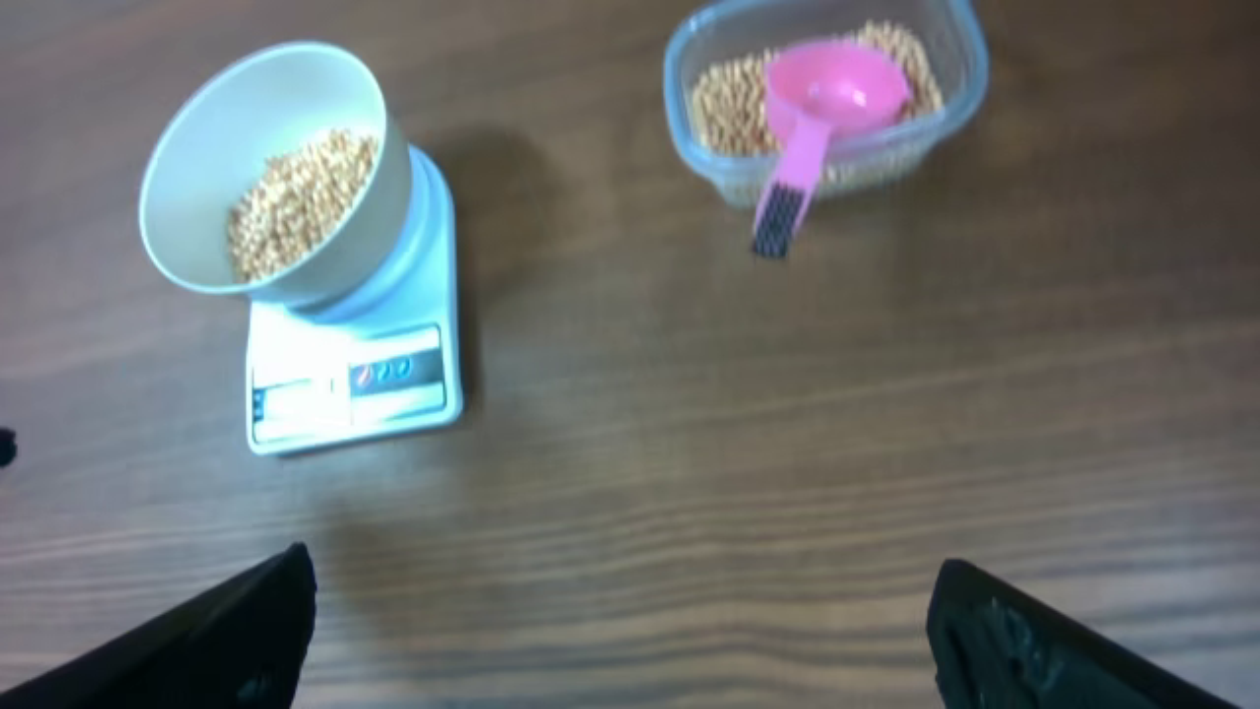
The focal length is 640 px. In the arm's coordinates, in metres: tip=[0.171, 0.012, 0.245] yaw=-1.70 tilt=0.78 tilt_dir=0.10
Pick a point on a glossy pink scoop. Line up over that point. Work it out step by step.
Glossy pink scoop: pixel (837, 91)
Going straight down, the gripper lands at: (733, 574)
Offset right in the image ≈ 0.073 m
Offset up in the image ≈ 0.267 m
Image right, in the arm's axes = (cos(yaw), sin(yaw)) = (cos(-1.70), sin(-1.70)) = (-0.129, -0.992)
Image up, in the arm's axes = (-sin(yaw), cos(yaw)) = (0.992, -0.129)
Move = offset right × image right + offset up × image up = 0.073 × (-0.129, -0.992) + 0.267 × (0.992, -0.129) = (0.255, -0.107) m
Goal = tip + move = (0.171, 0.012) + (0.255, -0.107) = (0.426, -0.095) m
Distance to move = √(0.255² + (-0.107)²) = 0.277 m
Lined up before moving (within 0.02 m)? 0.277 ≥ 0.02, so no
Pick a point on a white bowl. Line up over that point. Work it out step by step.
White bowl: pixel (300, 89)
Going straight down, the gripper lands at: (733, 574)
Offset right in the image ≈ -0.264 m
Offset up in the image ≈ 0.298 m
Image right, in the arm's axes = (cos(yaw), sin(yaw)) = (cos(-1.70), sin(-1.70)) = (-0.129, -0.992)
Image up, in the arm's axes = (-sin(yaw), cos(yaw)) = (0.992, -0.129)
Move = offset right × image right + offset up × image up = -0.264 × (-0.129, -0.992) + 0.298 × (0.992, -0.129) = (0.330, 0.223) m
Goal = tip + move = (0.171, 0.012) + (0.330, 0.223) = (0.501, 0.235) m
Distance to move = √(0.330² + 0.223²) = 0.398 m
Lined up before moving (within 0.02 m)? 0.398 ≥ 0.02, so no
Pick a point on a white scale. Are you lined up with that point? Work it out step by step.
White scale: pixel (351, 363)
Going straight down, the gripper lands at: (733, 574)
Offset right in the image ≈ -0.237 m
Offset up in the image ≈ 0.125 m
Image right, in the arm's axes = (cos(yaw), sin(yaw)) = (cos(-1.70), sin(-1.70)) = (-0.129, -0.992)
Image up, in the arm's axes = (-sin(yaw), cos(yaw)) = (0.992, -0.129)
Move = offset right × image right + offset up × image up = -0.237 × (-0.129, -0.992) + 0.125 × (0.992, -0.129) = (0.155, 0.219) m
Goal = tip + move = (0.171, 0.012) + (0.155, 0.219) = (0.326, 0.231) m
Distance to move = √(0.155² + 0.219²) = 0.268 m
Lined up (within 0.02 m)? 0.268 ≥ 0.02, so no
